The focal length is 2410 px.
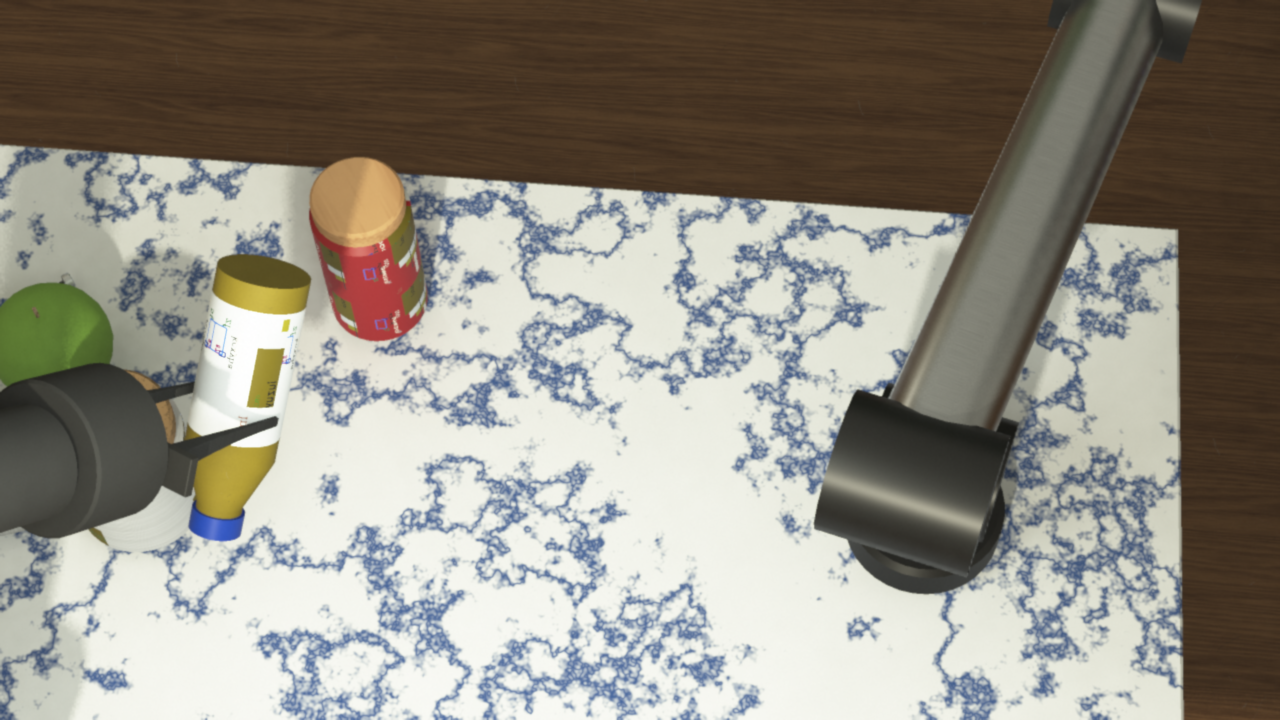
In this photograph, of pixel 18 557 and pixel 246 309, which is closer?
pixel 246 309

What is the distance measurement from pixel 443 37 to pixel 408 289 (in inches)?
38.23

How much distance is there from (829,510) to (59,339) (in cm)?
56.9

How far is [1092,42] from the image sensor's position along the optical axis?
1371mm

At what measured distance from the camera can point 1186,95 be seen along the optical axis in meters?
2.446

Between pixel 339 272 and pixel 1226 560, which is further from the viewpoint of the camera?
pixel 1226 560

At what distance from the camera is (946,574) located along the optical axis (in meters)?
1.494

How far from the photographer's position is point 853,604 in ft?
4.985

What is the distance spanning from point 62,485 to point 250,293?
162 mm

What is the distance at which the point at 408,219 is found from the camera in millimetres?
1515

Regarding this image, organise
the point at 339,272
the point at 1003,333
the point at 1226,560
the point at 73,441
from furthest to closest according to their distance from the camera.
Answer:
the point at 1226,560 → the point at 339,272 → the point at 1003,333 → the point at 73,441

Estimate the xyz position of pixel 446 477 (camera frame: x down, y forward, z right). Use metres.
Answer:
(0.076, 1.564, -0.126)

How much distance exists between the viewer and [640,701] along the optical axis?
1492mm

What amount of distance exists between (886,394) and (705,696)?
8.71 inches

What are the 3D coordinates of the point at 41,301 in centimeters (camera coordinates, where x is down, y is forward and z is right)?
(-3.8, 154.6, -38.4)

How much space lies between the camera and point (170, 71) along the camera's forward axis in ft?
8.126

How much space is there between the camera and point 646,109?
2.447 meters
